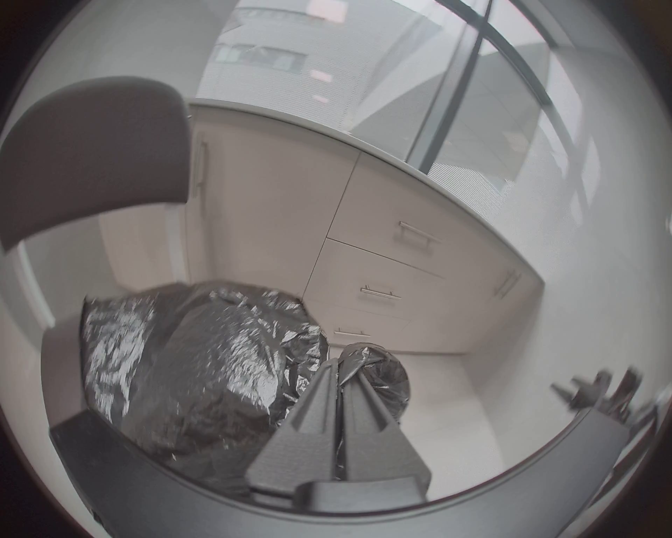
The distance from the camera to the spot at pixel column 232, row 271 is 49.0 centimeters.
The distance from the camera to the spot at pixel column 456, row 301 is 65.7 centimeters.
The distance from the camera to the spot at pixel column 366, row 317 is 65.8 centimeters.
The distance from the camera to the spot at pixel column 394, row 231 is 46.3 centimeters.
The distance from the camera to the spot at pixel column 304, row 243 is 46.1 centimeters.
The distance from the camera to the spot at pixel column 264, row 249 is 46.0 centimeters.
